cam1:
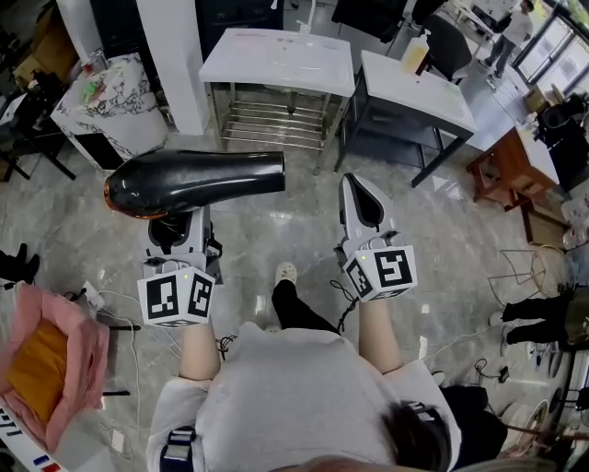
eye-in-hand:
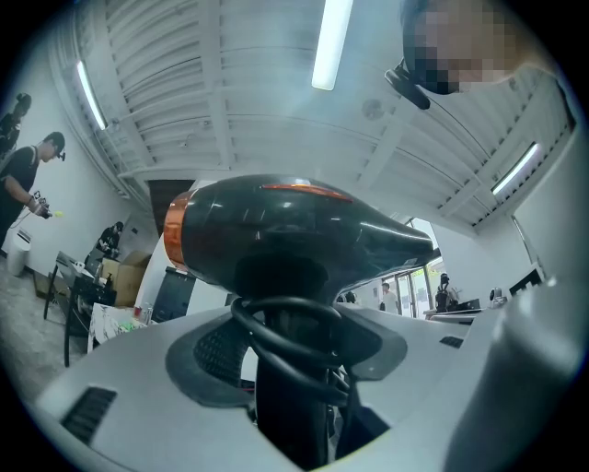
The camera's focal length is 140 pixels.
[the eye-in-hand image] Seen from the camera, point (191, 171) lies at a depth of 5 ft.
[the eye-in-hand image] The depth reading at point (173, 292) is 4 ft.
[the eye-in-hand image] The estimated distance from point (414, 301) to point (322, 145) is 20 ft.
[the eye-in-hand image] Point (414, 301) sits 13 ft from the camera.
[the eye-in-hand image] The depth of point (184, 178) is 6 ft.
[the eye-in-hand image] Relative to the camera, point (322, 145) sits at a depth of 5 ft.
